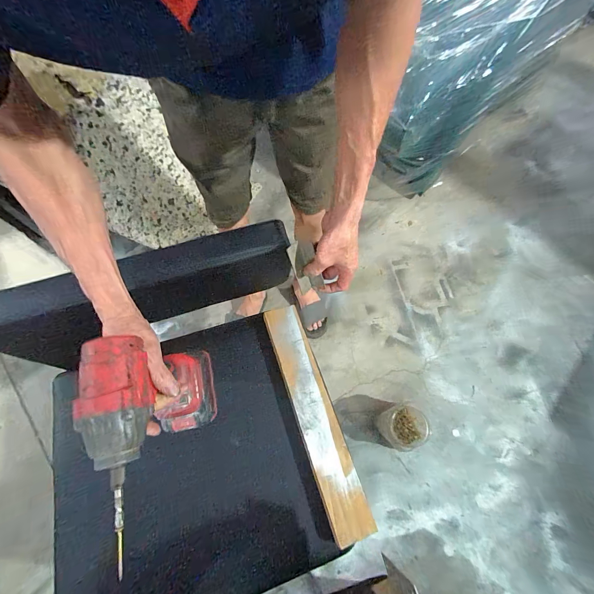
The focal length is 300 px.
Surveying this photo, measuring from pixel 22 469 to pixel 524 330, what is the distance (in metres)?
1.875

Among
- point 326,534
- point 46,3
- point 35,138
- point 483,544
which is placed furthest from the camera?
point 483,544

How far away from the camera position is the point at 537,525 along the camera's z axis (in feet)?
2.932

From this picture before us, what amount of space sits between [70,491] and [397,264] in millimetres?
1255

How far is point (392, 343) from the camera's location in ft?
3.726

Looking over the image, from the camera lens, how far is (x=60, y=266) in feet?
3.816

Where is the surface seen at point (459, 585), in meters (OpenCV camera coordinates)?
(0.471, 0.834, 0.857)

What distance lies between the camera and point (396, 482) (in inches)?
37.36

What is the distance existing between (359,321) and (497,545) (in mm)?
784

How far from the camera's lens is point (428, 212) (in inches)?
56.04

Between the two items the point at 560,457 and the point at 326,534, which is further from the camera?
the point at 560,457

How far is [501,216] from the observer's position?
1354 mm

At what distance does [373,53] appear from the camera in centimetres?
31.8

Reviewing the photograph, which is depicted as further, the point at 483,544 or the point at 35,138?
the point at 483,544

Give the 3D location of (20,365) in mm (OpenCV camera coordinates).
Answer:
(-1105, 275, 1186)

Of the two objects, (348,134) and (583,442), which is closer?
(348,134)

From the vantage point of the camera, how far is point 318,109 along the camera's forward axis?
53.5 centimetres

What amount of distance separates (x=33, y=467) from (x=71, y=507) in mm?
711

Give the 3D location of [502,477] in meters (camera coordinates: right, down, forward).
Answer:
(0.652, 0.571, 0.939)

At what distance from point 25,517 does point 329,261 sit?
1279 millimetres

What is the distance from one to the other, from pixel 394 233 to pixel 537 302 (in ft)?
2.037

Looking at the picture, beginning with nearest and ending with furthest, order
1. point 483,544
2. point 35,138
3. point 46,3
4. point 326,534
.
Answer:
point 46,3 → point 35,138 → point 326,534 → point 483,544

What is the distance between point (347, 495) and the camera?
525 mm
